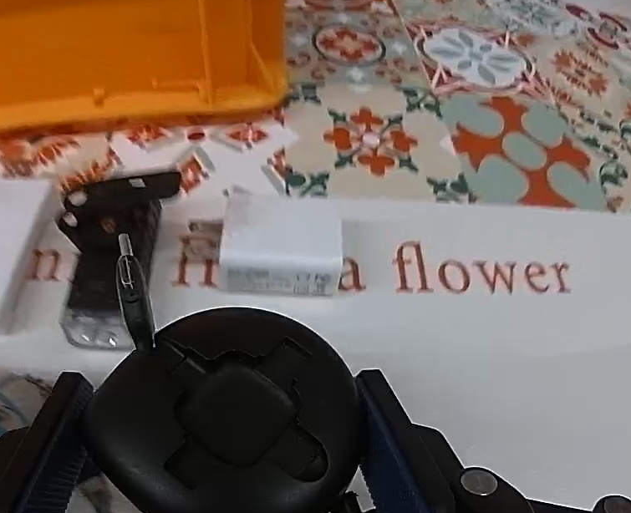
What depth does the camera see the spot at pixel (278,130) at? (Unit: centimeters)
Relative to the camera, the spot at pixel (278,130) sits at a depth of 26.6cm.
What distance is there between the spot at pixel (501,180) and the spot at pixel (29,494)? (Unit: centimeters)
Going straight from the spot at pixel (501,180) to the spot at pixel (29,494) covers 25.2cm.
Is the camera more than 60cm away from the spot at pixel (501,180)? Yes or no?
no
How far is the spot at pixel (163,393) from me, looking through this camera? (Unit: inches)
In camera coordinates, the spot at pixel (163,393) has a depth of 3.7in.
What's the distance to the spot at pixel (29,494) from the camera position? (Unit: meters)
The spot at pixel (29,494) lies at roughly 0.066m from the camera.
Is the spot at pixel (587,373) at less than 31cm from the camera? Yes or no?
yes
